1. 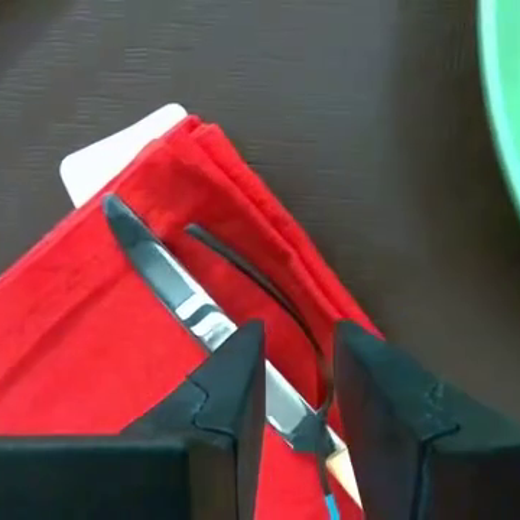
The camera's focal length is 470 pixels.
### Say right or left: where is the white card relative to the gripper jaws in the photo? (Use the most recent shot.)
left

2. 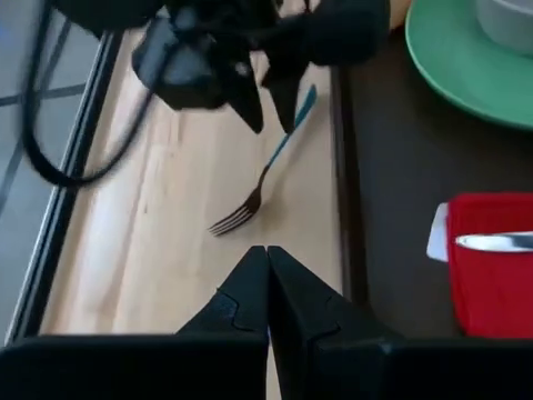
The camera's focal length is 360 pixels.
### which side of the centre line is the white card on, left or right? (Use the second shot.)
right

